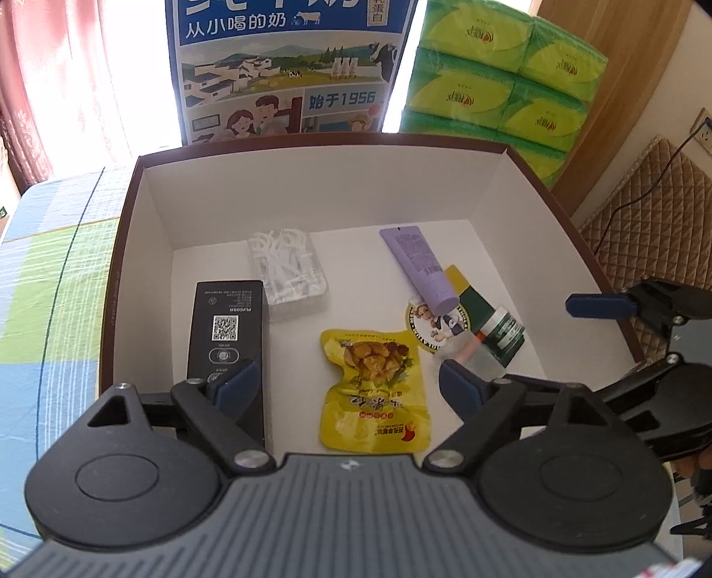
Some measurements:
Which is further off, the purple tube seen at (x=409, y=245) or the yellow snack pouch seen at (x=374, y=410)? the purple tube
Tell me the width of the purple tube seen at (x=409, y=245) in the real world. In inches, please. ~1.3 inches
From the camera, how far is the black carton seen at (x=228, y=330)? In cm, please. ~18.2 centimeters
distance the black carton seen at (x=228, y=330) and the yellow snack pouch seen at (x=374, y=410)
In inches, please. ~4.8 inches
